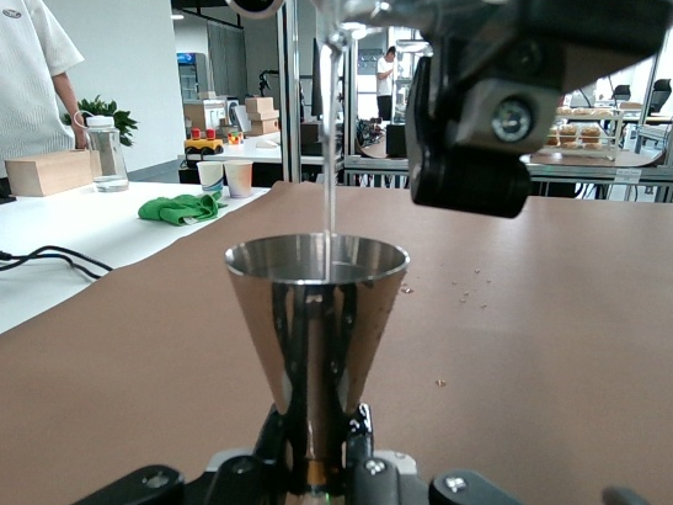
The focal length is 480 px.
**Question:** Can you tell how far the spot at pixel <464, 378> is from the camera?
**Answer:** 43.8 cm.

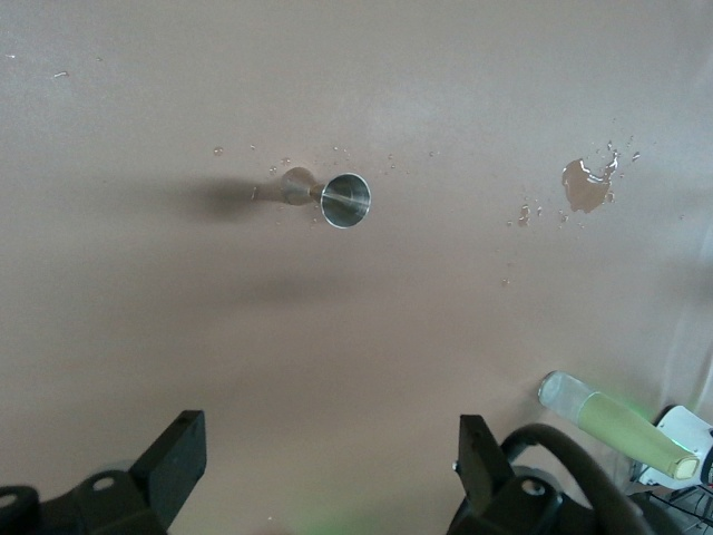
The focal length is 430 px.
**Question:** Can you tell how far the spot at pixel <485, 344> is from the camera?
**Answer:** 68.7 cm.

